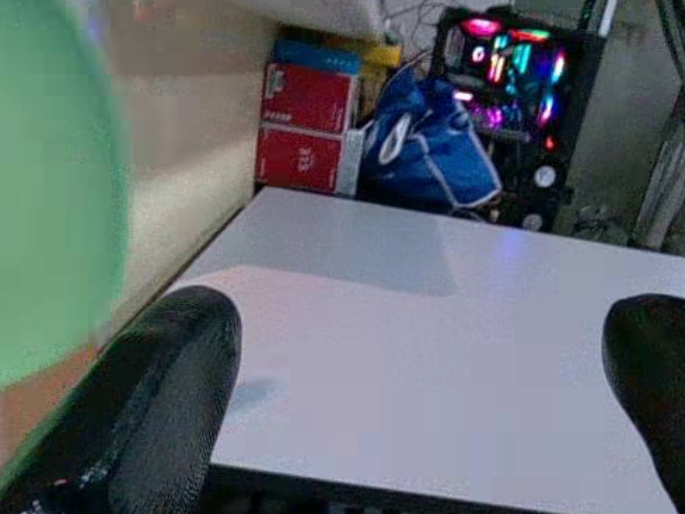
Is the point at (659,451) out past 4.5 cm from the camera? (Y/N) Y
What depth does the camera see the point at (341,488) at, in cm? 32.1 cm
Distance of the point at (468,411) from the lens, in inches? 15.8 in
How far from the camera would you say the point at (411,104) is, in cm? 101.1 cm
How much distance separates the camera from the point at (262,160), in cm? 99.2 cm
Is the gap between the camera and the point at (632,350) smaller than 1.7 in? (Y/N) N
